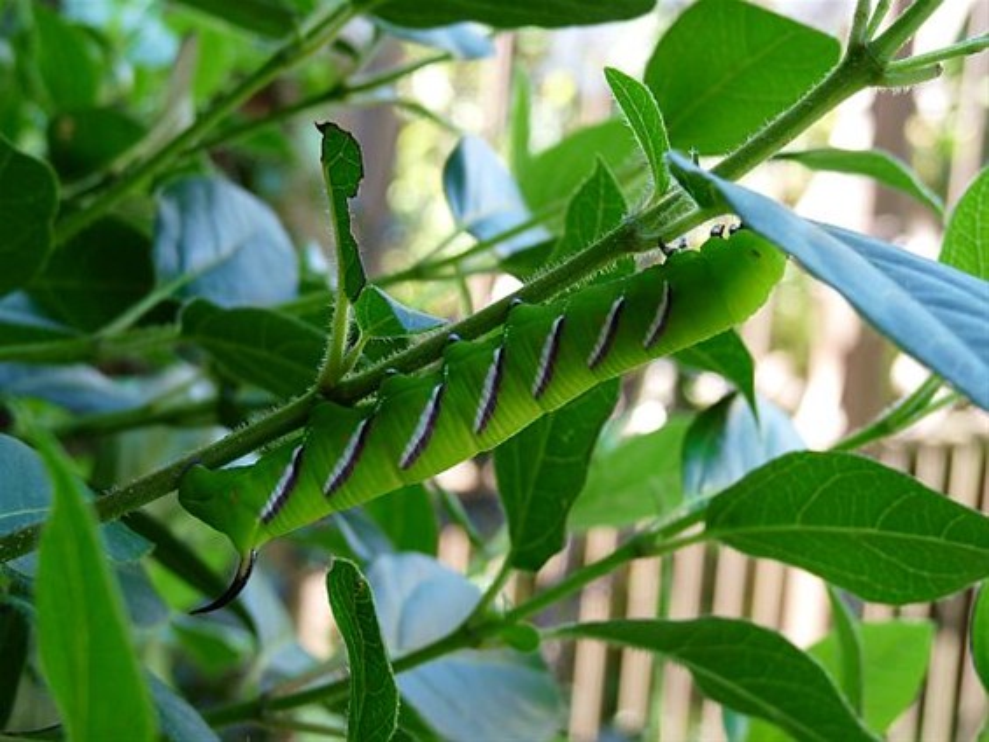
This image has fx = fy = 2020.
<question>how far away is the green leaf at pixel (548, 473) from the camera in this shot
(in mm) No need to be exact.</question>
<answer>275</answer>
